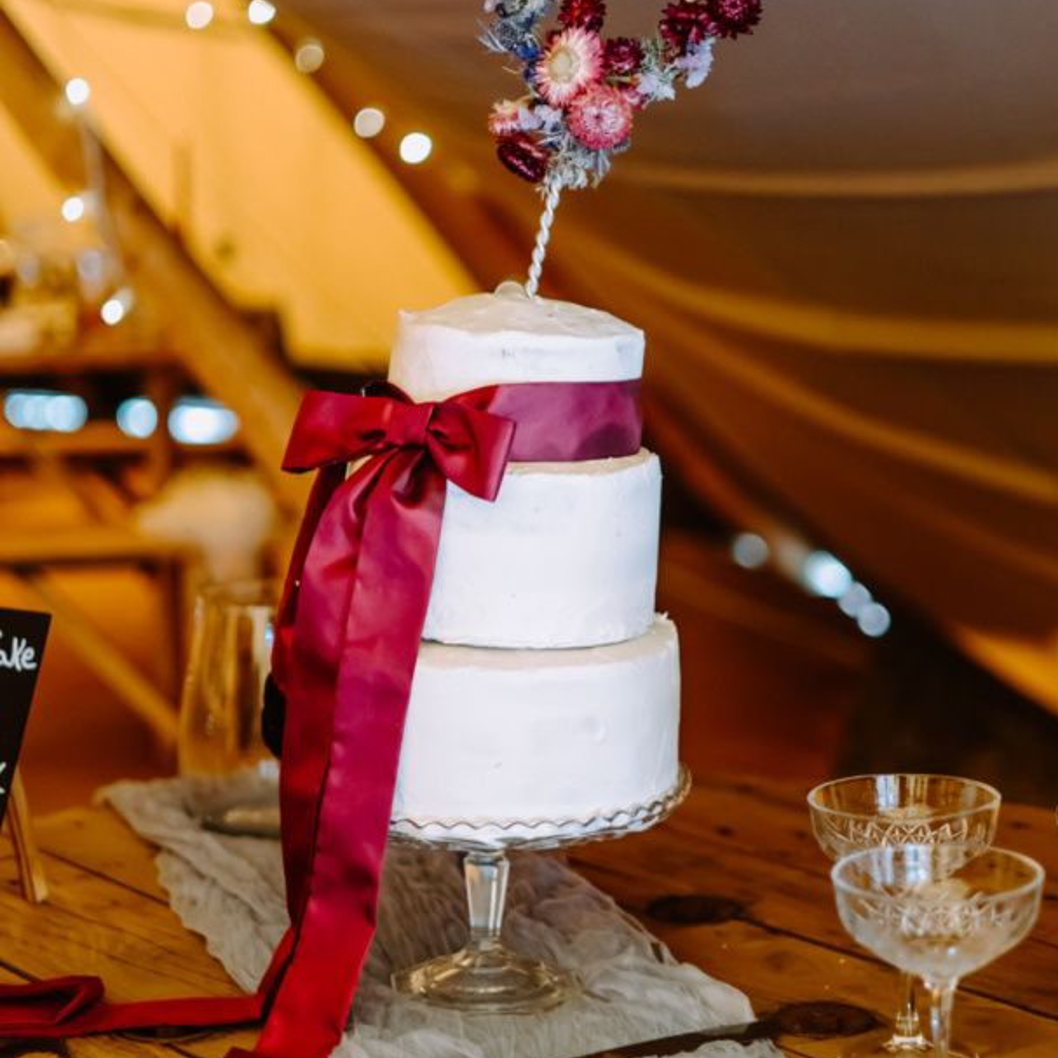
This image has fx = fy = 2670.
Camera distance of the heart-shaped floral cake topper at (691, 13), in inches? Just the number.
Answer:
57.5
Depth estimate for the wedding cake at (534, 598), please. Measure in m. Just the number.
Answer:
1.394
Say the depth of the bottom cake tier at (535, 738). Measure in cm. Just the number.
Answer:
137.9
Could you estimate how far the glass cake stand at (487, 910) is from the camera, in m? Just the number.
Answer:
1.471
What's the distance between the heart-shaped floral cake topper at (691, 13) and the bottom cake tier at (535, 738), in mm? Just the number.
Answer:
405
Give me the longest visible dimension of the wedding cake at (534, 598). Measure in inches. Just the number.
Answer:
11.4
